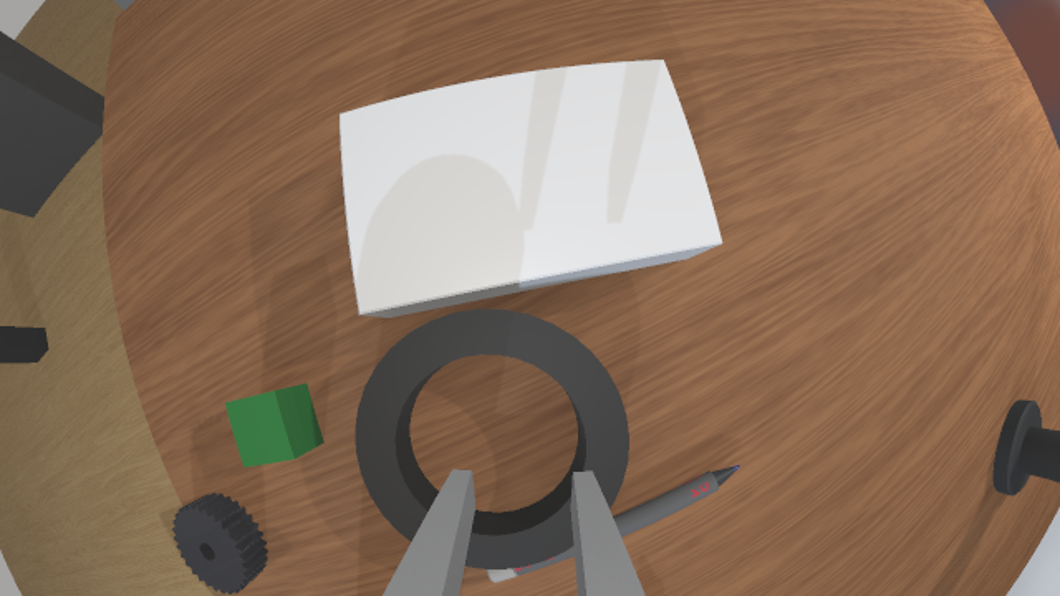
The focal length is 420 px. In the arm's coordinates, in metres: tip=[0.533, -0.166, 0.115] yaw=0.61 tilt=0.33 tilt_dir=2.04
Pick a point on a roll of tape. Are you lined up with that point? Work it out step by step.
Roll of tape: pixel (502, 336)
Where the gripper would land: (521, 423)
Offset right in the image ≈ -0.007 m
Offset up in the image ≈ 0.039 m
Image right, in the arm's axes = (cos(yaw), sin(yaw)) = (cos(0.61), sin(0.61)) = (0.820, 0.573)
Image up, in the arm's axes = (-sin(yaw), cos(yaw)) = (-0.573, 0.820)
Move = offset right * image right + offset up * image up = -0.007 * (0.820, 0.573) + 0.039 * (-0.573, 0.820) = (-0.028, 0.028) m
Goal = tip + move = (0.533, -0.166) + (-0.028, 0.028) = (0.505, -0.138) m
Distance to move = sqrt((-0.028)^2 + 0.028^2) = 0.040 m
Lined up (within 0.02 m)? 0.040 >= 0.02, so no
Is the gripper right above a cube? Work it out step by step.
Cube: pixel (274, 426)
Where the gripper would land: (521, 423)
Offset right in the image ≈ -0.104 m
Offset up in the image ≈ 0.000 m
Image right, in the arm's axes = (cos(yaw), sin(yaw)) = (cos(0.61), sin(0.61)) = (0.820, 0.573)
Image up, in the arm's axes = (-sin(yaw), cos(yaw)) = (-0.573, 0.820)
Move = offset right * image right + offset up * image up = -0.104 * (0.820, 0.573) + 0.000 * (-0.573, 0.820) = (-0.085, -0.060) m
Goal = tip + move = (0.533, -0.166) + (-0.085, -0.060) = (0.448, -0.226) m
Distance to move = sqrt((-0.085)^2 + (-0.060)^2) = 0.104 m
Lined up (within 0.02 m)? 0.104 >= 0.02, so no
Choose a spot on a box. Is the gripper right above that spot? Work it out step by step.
Box: pixel (520, 186)
Where the gripper would land: (521, 423)
Offset right in the image ≈ 0.000 m
Offset up in the image ≈ 0.094 m
Image right, in the arm's axes = (cos(yaw), sin(yaw)) = (cos(0.61), sin(0.61)) = (0.820, 0.573)
Image up, in the arm's axes = (-sin(yaw), cos(yaw)) = (-0.573, 0.820)
Move = offset right * image right + offset up * image up = 0.000 * (0.820, 0.573) + 0.094 * (-0.573, 0.820) = (-0.054, 0.077) m
Goal = tip + move = (0.533, -0.166) + (-0.054, 0.077) = (0.479, -0.089) m
Distance to move = sqrt((-0.054)^2 + 0.077^2) = 0.094 m
Lined up (within 0.02 m)? 0.094 >= 0.02, so no
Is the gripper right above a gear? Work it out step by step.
Gear: pixel (224, 537)
Where the gripper would land: (521, 423)
Offset right in the image ≈ -0.150 m
Offset up in the image ≈ -0.067 m
Image right, in the arm's axes = (cos(yaw), sin(yaw)) = (cos(0.61), sin(0.61)) = (0.820, 0.573)
Image up, in the arm's axes = (-sin(yaw), cos(yaw)) = (-0.573, 0.820)
Move = offset right * image right + offset up * image up = -0.150 * (0.820, 0.573) + (-0.067) * (-0.573, 0.820) = (-0.085, -0.141) m
Goal = tip + move = (0.533, -0.166) + (-0.085, -0.141) = (0.448, -0.307) m
Distance to move = sqrt((-0.085)^2 + (-0.141)^2) = 0.165 m
Lined up (within 0.02 m)? 0.165 >= 0.02, so no
